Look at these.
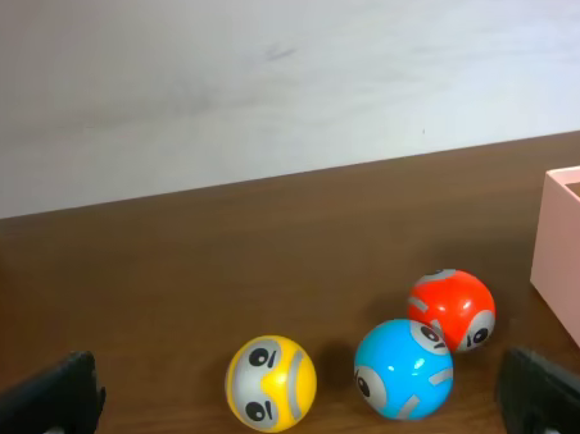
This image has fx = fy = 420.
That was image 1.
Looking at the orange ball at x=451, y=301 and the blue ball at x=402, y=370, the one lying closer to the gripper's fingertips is the blue ball.
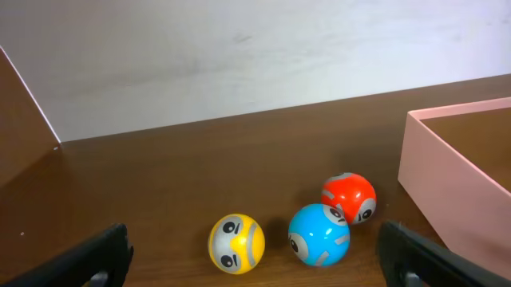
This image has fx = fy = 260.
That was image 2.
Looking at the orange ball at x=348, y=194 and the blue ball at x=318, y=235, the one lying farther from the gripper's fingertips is the orange ball.
